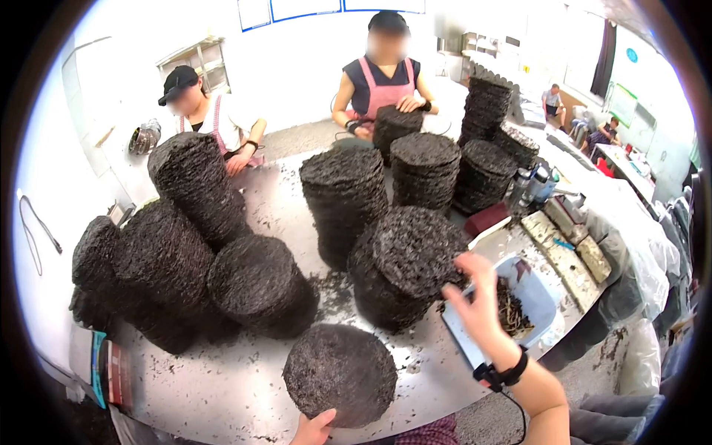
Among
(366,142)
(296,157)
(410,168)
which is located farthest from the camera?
(296,157)

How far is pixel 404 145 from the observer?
25.02 inches

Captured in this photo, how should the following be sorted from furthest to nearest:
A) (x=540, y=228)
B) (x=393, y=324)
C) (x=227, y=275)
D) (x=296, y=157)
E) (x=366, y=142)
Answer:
1. (x=296, y=157)
2. (x=366, y=142)
3. (x=540, y=228)
4. (x=393, y=324)
5. (x=227, y=275)

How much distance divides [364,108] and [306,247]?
0.777 meters

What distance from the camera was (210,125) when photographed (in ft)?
2.687

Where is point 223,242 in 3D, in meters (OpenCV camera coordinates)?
(-0.396, 0.046, 0.571)

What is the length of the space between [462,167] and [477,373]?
24.11 inches

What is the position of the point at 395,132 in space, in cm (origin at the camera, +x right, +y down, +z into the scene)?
(13.3, -36.7, 83.0)

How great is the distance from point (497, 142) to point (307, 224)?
78.4 centimetres

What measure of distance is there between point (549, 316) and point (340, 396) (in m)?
0.522

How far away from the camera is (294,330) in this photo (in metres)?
0.494

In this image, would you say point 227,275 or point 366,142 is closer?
point 227,275

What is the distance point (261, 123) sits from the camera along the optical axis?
3.190 feet

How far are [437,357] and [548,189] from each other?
842mm

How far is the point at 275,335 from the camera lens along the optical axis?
47.1cm

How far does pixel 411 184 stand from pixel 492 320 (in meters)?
0.425

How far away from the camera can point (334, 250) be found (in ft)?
1.981

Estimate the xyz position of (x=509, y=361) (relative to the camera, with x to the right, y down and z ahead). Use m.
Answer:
(0.228, 0.207, 0.249)

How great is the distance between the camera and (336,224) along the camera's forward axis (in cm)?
51.9

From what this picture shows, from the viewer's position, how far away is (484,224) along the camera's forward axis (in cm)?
69.7

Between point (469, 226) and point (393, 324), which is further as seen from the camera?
point (469, 226)

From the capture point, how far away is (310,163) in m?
0.544

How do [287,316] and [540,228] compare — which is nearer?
[287,316]
